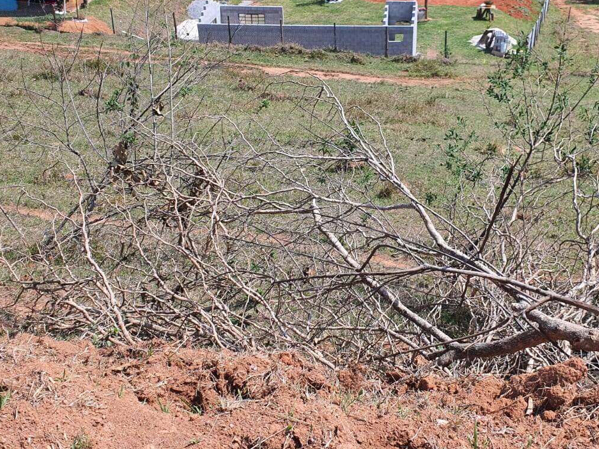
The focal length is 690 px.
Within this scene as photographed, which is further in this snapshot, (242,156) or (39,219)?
(39,219)

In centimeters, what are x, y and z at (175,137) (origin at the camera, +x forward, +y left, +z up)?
(724, 130, 92)

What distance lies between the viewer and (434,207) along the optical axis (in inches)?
426

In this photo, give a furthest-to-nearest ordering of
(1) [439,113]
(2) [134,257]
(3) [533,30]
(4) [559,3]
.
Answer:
1. (4) [559,3]
2. (3) [533,30]
3. (1) [439,113]
4. (2) [134,257]

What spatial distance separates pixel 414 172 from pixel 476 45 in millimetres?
15576

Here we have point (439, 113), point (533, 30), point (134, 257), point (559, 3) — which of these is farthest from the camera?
point (559, 3)

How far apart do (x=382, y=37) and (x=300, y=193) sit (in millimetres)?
16485

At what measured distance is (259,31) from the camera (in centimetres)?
2495

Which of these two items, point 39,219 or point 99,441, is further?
point 39,219

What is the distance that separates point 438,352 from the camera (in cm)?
486

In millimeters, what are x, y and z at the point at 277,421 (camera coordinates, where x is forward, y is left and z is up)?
(3642, 115, -1022)

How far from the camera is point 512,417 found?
12.6ft

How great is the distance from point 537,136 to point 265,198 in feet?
8.41

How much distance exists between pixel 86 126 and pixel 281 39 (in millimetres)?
12711

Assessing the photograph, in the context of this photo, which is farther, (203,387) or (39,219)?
(39,219)

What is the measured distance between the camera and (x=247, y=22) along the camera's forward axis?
26752mm

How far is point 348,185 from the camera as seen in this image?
7246mm

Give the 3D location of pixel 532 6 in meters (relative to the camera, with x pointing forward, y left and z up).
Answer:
(35.72, -12.26, 11.49)

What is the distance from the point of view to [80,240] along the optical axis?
21.4 feet

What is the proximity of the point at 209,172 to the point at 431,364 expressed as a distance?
2.50 metres

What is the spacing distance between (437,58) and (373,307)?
19.7 m

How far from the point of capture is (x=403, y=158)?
13493 millimetres

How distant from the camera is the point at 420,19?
101ft
